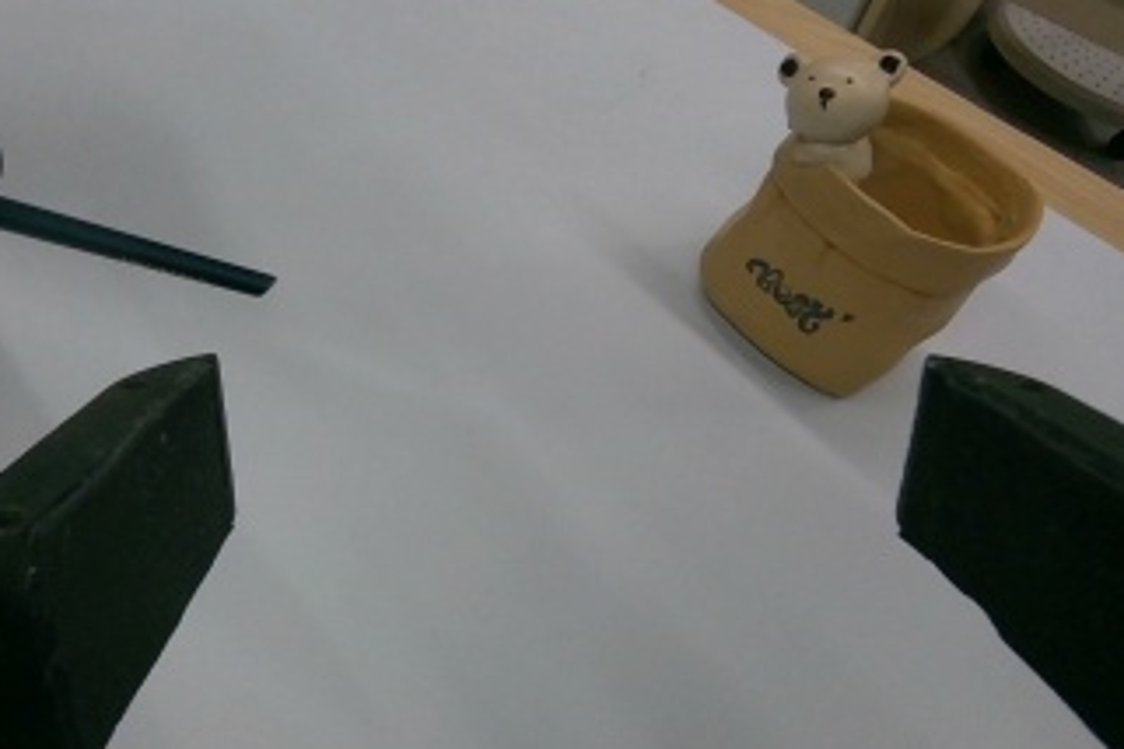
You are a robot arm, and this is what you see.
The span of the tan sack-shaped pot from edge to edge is 10cm.
